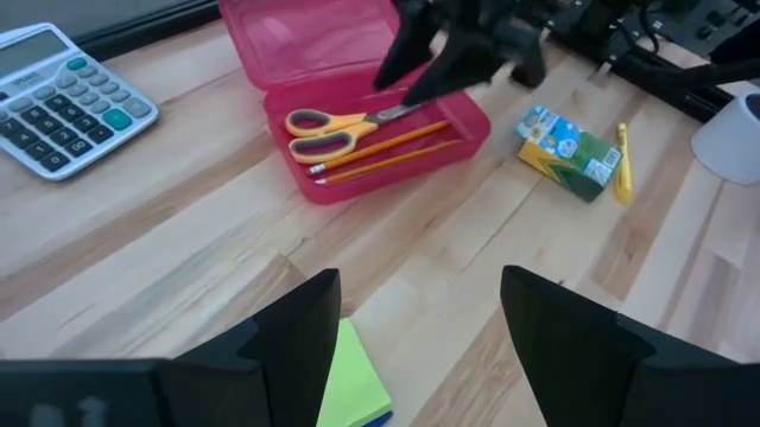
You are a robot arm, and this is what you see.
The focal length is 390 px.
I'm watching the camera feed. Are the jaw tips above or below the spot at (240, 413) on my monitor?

above

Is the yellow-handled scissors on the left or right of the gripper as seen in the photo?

left

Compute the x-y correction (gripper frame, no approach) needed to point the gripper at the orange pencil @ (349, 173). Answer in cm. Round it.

5 left, 4 down

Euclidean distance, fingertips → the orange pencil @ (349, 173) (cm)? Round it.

30

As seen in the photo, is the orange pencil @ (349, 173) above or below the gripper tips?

above

